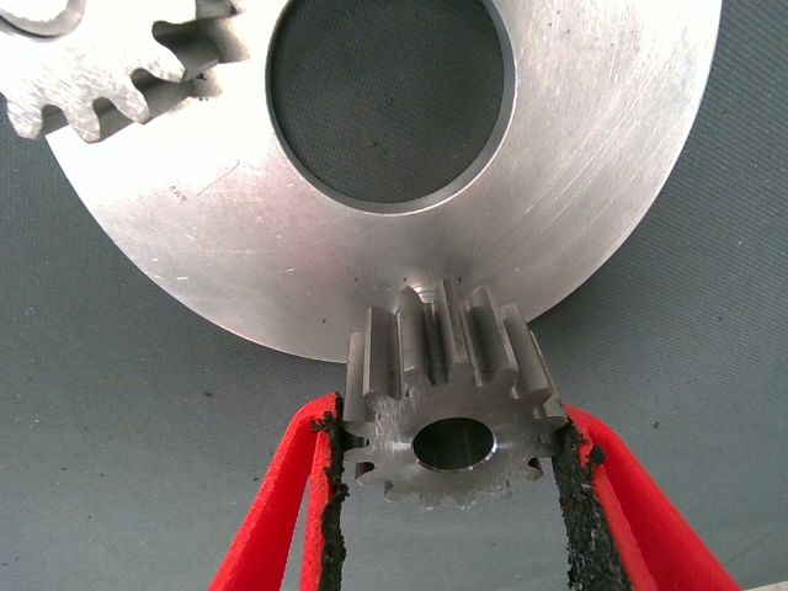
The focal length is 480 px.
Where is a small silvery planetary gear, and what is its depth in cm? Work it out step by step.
Location: (456, 411)
Endpoints: (346, 394), (555, 394)
Span in the image = 555 - 346 = 209 px
True span: about 3.6 cm
Distance from the camera = focal length * true span / span in the image = 480 * 3.6 / 209 = 8.3 cm
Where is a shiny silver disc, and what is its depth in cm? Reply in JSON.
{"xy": [201, 193], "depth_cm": 10.2}
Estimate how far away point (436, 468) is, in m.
0.09
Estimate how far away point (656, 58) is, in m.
0.10
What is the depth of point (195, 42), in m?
0.08
